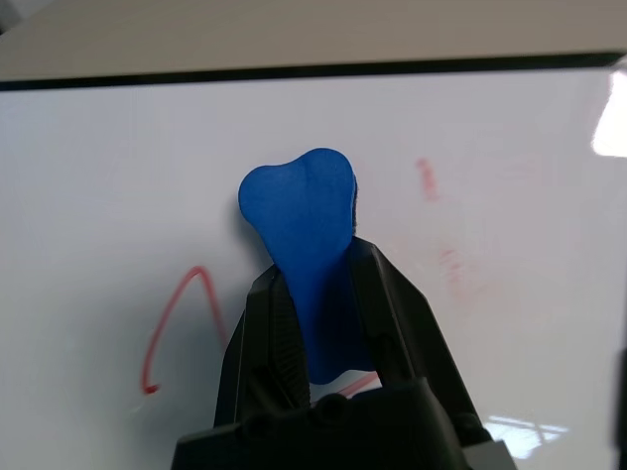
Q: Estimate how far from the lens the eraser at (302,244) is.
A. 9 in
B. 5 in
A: B.
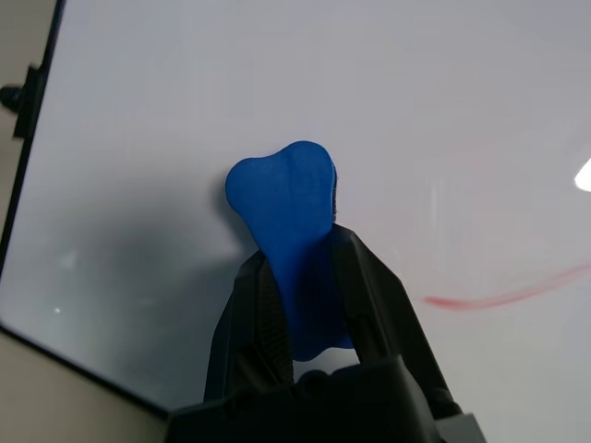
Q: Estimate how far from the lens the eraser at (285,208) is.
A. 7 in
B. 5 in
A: B.
